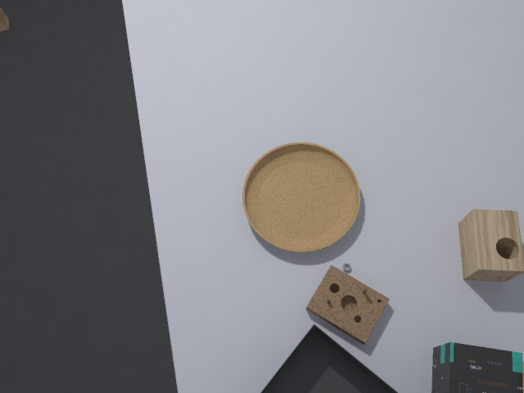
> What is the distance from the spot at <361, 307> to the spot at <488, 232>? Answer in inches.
9.6 inches.
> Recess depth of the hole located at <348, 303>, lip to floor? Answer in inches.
0.6 inches.
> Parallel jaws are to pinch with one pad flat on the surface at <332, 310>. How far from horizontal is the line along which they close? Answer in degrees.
90 deg.
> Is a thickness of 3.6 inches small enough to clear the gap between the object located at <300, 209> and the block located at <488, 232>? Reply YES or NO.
YES.
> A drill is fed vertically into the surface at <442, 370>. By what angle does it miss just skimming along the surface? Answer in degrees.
0 deg.
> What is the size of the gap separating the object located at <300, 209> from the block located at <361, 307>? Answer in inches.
1.3 inches.
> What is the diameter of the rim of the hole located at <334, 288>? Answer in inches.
0.7 inches.
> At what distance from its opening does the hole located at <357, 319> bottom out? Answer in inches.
0.6 inches.
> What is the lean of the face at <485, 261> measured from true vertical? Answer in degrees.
90 deg.
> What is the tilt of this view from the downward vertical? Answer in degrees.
22 deg.
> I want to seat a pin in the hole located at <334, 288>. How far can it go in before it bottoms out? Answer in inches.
0.9 inches.
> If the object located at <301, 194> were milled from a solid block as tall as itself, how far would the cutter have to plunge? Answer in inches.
1.0 inches.
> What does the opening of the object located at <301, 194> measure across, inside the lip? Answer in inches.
8.3 inches.
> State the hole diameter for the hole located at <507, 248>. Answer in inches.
1.5 inches.
